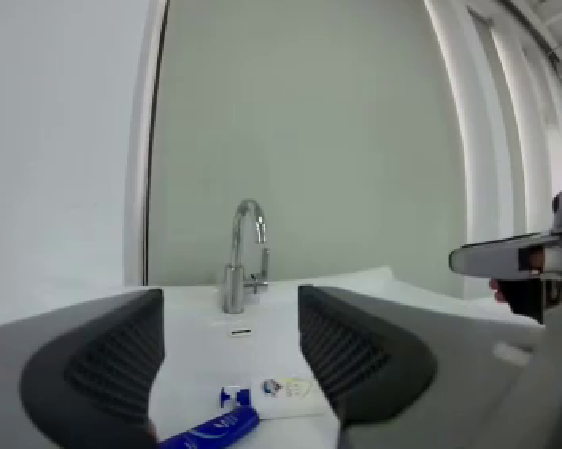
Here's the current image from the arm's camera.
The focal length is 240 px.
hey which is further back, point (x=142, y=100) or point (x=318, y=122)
Point (x=318, y=122) lies farther out.
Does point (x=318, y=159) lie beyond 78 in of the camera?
Nope.
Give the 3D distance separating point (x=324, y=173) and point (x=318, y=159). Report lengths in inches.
That's roughly 2.2 in.
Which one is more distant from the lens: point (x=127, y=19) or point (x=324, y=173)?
The farther one is point (x=324, y=173).
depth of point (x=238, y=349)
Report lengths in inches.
Somewhere near 19.0 in.
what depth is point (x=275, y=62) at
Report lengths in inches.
Around 29.5 in.
